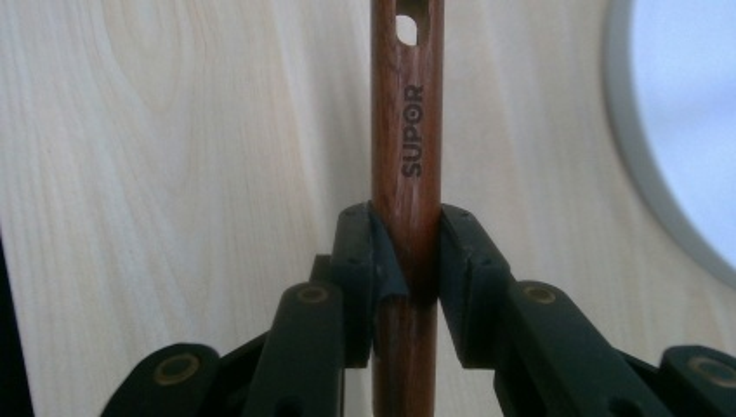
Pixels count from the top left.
Need depth of the brown wooden handle at [408, 131] from the camera.
A. 0.08 m B. 0.41 m C. 0.19 m
A
Need depth of the surface at [202, 374] from the camera.
A. 0.02 m B. 0.06 m C. 0.03 m
B
Need depth of the surface at [172, 122] from the camera.
A. 0.07 m B. 0.04 m C. 0.14 m
C
Need depth of the surface at [707, 183] from the camera.
A. 0.21 m B. 0.48 m C. 0.32 m D. 0.14 m
D
